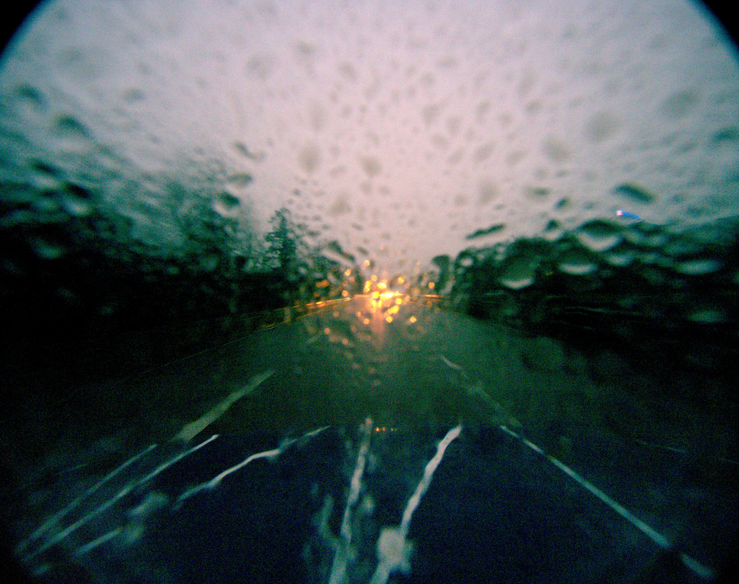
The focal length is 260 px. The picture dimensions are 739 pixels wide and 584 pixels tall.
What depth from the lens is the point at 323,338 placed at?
991 centimetres

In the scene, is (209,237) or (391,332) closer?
(391,332)

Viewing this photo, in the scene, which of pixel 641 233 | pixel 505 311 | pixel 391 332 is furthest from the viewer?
pixel 641 233

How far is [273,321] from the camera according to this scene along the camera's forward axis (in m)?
16.5

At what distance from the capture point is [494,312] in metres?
13.4

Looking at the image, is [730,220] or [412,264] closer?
[412,264]

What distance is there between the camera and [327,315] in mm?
20726

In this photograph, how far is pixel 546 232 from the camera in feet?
205

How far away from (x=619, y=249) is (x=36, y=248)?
257 feet

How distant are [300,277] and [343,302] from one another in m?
15.1

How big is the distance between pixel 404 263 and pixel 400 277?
0.20 m

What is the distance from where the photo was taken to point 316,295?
53027 millimetres

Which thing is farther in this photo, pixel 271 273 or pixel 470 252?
pixel 470 252

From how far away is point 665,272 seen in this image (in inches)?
1819

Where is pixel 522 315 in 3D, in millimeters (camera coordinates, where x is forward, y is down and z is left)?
(10976, 868, -6393)

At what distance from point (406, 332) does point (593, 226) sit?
60428 millimetres

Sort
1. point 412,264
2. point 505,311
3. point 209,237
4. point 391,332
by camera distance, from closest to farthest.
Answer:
1. point 412,264
2. point 391,332
3. point 505,311
4. point 209,237

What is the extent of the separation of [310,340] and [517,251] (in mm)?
60262

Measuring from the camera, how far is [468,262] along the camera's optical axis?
68.2 metres

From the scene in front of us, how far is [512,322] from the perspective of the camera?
12.6 m

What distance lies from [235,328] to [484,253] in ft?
219

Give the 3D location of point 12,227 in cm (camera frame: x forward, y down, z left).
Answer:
(1167, -304, 1612)

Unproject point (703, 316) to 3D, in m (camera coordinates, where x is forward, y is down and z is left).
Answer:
(4.99, 0.40, -6.39)
